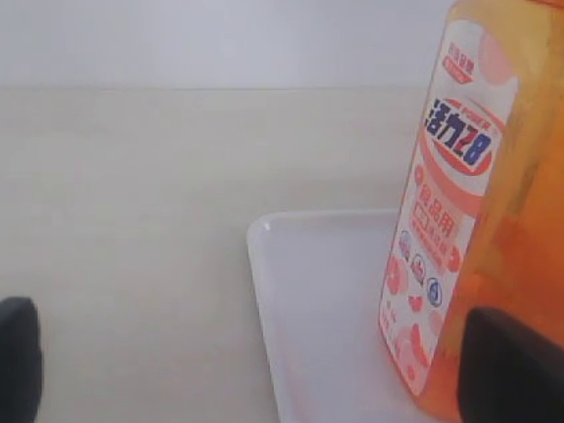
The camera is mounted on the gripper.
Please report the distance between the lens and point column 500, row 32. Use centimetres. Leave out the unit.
24.8
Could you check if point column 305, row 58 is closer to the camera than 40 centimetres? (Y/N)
N
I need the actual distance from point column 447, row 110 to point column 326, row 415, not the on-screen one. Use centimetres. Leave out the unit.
16.6
